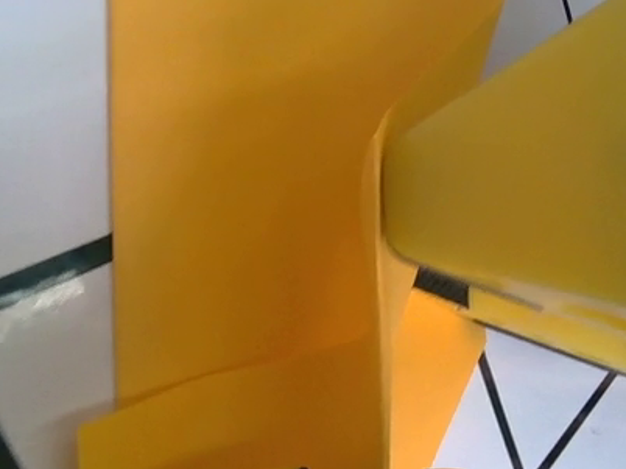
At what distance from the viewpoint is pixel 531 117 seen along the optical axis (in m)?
0.07

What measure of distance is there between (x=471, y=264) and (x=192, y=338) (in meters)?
0.05

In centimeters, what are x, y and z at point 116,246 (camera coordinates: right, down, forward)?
(-3.0, 0.2, 9.5)

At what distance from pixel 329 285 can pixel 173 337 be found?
34mm

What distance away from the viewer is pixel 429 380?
136 mm

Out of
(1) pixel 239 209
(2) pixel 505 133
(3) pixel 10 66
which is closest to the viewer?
(2) pixel 505 133

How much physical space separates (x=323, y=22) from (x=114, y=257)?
66 mm

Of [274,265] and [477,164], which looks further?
[274,265]

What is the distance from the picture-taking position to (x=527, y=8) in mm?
185

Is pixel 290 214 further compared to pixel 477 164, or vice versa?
pixel 290 214

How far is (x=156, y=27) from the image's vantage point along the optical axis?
0.344ft

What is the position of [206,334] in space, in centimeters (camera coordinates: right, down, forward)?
(-1.8, 1.7, 10.3)

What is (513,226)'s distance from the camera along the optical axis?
0.07 meters

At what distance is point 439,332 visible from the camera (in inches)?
5.50

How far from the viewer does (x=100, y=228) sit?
0.310 ft

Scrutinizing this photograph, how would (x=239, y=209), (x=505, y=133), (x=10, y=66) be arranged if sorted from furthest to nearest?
1. (x=239, y=209)
2. (x=10, y=66)
3. (x=505, y=133)

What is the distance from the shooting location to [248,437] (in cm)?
10.0

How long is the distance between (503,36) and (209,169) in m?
0.11

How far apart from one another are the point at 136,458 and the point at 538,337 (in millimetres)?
82

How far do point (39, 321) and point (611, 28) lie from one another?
0.260 feet

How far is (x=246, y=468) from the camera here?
9.9cm

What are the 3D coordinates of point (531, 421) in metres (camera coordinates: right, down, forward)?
(0.060, 0.051, 0.161)
